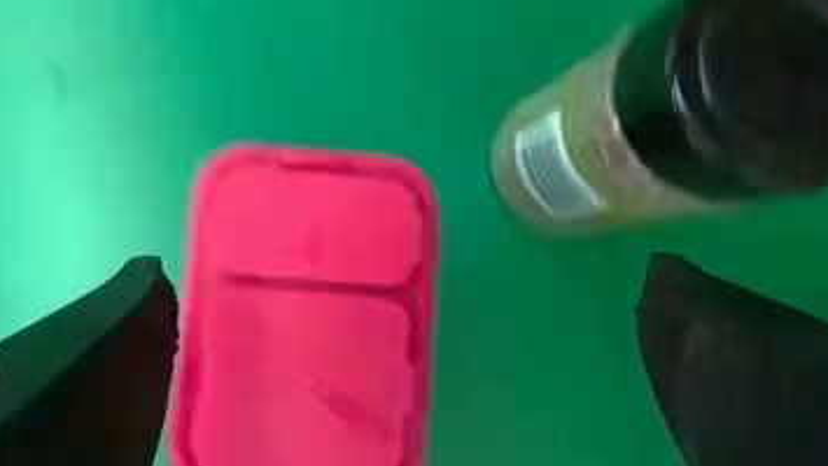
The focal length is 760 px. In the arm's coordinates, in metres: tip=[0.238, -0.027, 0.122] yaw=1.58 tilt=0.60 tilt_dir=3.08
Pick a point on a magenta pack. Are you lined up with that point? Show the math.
Magenta pack: pixel (299, 320)
Where the gripper would land if lowered straight down: (384, 311)
Offset right in the image ≈ -0.016 m
Offset up in the image ≈ -0.002 m
Image right, in the arm's axes = (cos(yaw), sin(yaw)) = (cos(1.58), sin(1.58)) = (-0.009, 1.000)
Image up, in the arm's axes = (-sin(yaw), cos(yaw)) = (-1.000, -0.009)
Move = offset right · image right + offset up · image up = -0.016 · (-0.009, 1.000) + (-0.002) · (-1.000, -0.009) = (0.002, -0.016) m
New position = tip + move = (0.238, -0.027) + (0.002, -0.016) = (0.240, -0.043) m
Distance to move = √(0.002² + (-0.016)²) = 0.016 m
Lined up (within 0.02 m)? 0.016 < 0.02, so yes
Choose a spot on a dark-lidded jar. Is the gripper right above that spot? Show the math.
Dark-lidded jar: pixel (703, 89)
Where the gripper would land if lowered straight down: (384, 311)
Offset right in the image ≈ 0.055 m
Offset up in the image ≈ 0.037 m
Image right, in the arm's axes = (cos(yaw), sin(yaw)) = (cos(1.58), sin(1.58)) = (-0.009, 1.000)
Image up, in the arm's axes = (-sin(yaw), cos(yaw)) = (-1.000, -0.009)
Move = offset right · image right + offset up · image up = 0.055 · (-0.009, 1.000) + 0.037 · (-1.000, -0.009) = (-0.037, 0.055) m
New position = tip + move = (0.238, -0.027) + (-0.037, 0.055) = (0.201, 0.028) m
Distance to move = √((-0.037)² + 0.055²) = 0.066 m
Lined up (within 0.02 m)? 0.066 ≥ 0.02, so no
